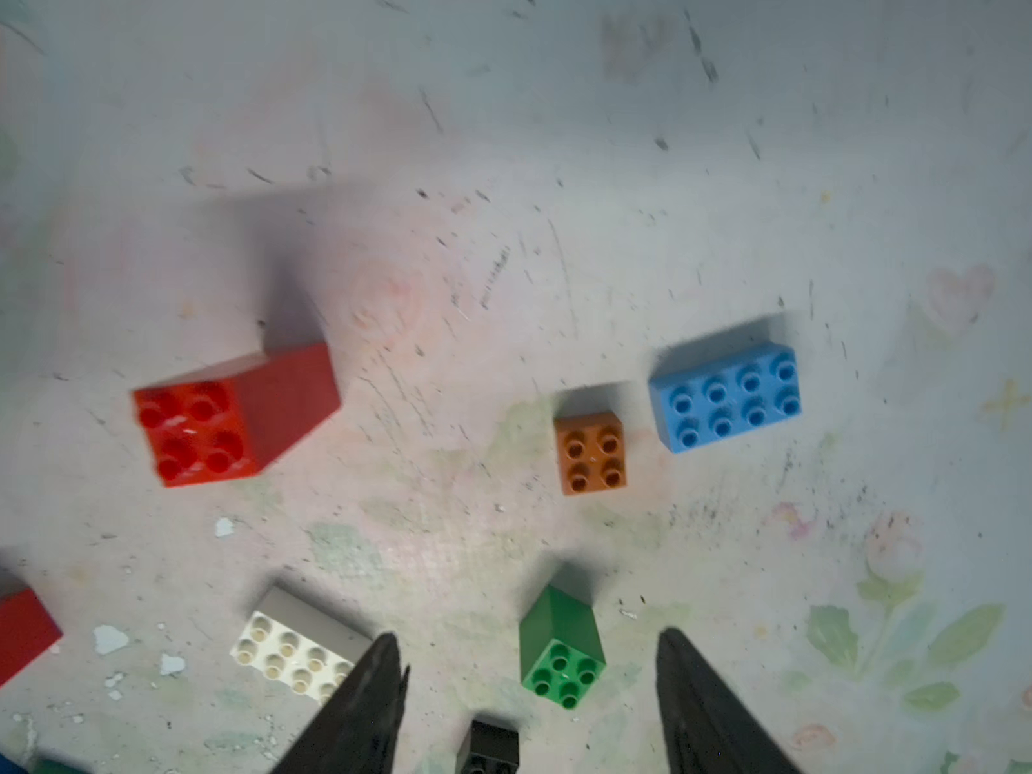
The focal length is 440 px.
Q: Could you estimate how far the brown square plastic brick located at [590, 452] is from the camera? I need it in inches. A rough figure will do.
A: 8 in, roughly.
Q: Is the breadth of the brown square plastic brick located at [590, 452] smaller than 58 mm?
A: yes
